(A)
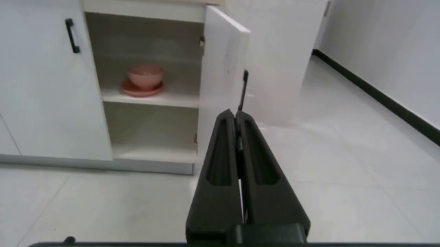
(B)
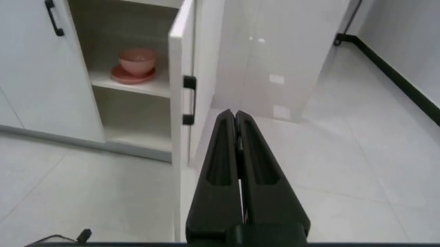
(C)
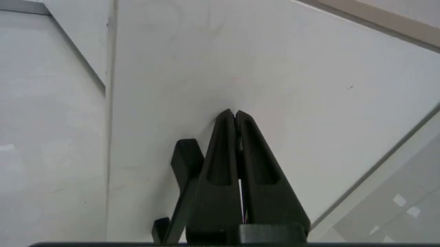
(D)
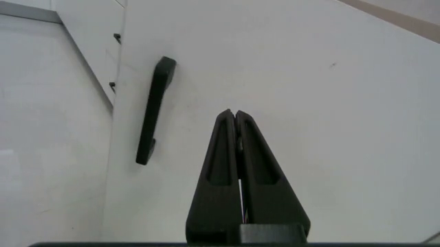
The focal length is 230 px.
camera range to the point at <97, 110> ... 1.075 m
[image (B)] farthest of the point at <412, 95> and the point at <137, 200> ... the point at <412, 95>
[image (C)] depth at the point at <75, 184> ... 0.769 m
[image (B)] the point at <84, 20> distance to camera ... 1.160 m
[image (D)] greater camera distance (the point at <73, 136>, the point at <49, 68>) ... the point at <49, 68>
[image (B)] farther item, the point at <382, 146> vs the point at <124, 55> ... the point at <382, 146>
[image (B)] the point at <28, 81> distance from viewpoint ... 0.837 m
